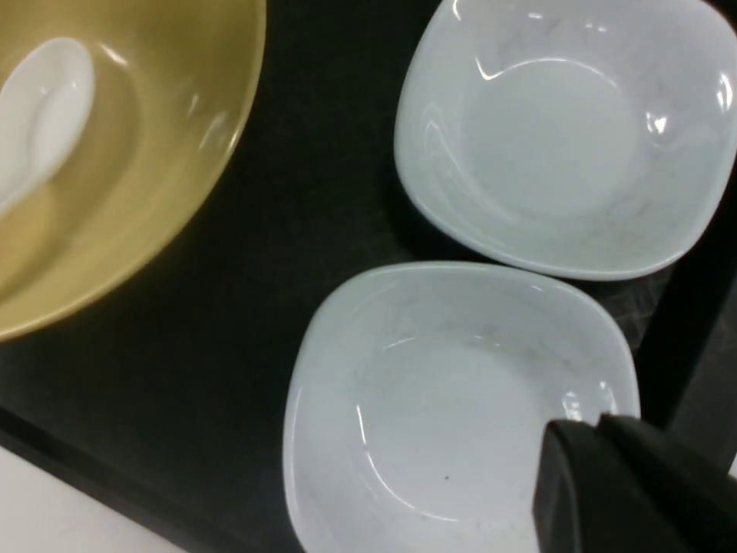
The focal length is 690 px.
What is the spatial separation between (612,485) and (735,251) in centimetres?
19.4

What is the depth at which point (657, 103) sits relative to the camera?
0.907ft

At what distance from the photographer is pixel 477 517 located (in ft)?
0.853

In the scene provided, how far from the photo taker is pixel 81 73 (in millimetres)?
272

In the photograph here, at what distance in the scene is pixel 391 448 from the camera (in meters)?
0.263

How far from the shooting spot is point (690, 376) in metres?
0.253

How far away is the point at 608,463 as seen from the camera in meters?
0.103

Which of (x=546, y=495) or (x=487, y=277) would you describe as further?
(x=487, y=277)

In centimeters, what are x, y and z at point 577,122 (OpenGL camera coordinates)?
(8.2, 6.0, -28.1)

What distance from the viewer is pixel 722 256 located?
0.865 feet

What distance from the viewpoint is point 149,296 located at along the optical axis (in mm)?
288

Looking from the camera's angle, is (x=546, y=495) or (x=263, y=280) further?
(x=263, y=280)

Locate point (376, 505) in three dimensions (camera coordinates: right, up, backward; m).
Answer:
(0.003, -0.085, -0.257)

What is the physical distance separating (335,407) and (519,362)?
7.1 cm

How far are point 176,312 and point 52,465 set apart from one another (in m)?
0.081

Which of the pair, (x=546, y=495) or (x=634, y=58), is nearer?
(x=546, y=495)

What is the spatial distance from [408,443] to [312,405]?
4.0 cm
